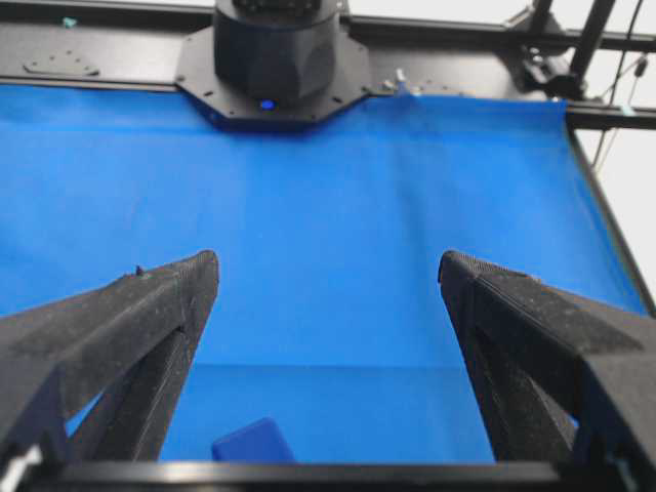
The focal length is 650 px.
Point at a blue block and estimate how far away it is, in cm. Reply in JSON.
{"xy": [253, 444], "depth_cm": 38.2}
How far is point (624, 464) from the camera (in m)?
0.084
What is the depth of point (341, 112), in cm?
63.9
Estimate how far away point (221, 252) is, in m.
0.517
